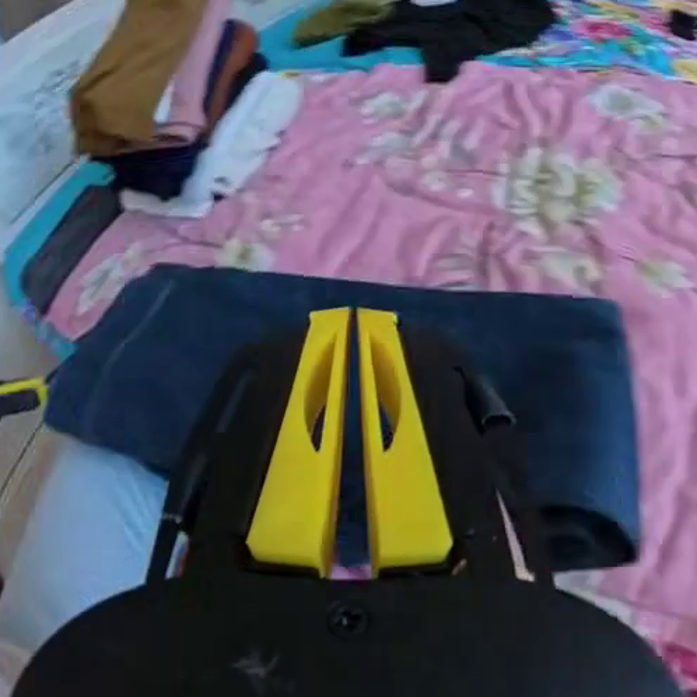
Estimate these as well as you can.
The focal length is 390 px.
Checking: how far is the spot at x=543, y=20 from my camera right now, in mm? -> 610 millimeters.
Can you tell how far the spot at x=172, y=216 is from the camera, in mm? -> 549 millimeters.
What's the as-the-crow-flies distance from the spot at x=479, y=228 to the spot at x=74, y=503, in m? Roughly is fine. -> 0.48 meters.
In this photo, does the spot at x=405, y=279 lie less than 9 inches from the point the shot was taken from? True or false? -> False.
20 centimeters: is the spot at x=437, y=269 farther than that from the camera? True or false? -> True.
